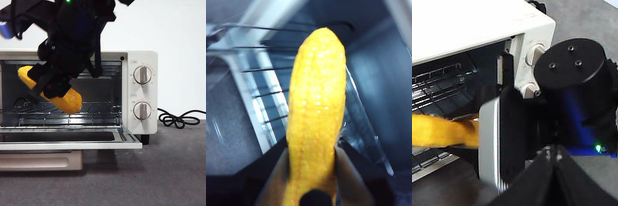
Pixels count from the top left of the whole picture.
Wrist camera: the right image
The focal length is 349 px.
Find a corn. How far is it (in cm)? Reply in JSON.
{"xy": [423, 132], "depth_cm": 29.2}
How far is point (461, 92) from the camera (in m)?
0.600
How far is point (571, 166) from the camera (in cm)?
11.0
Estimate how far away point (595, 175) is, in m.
0.570
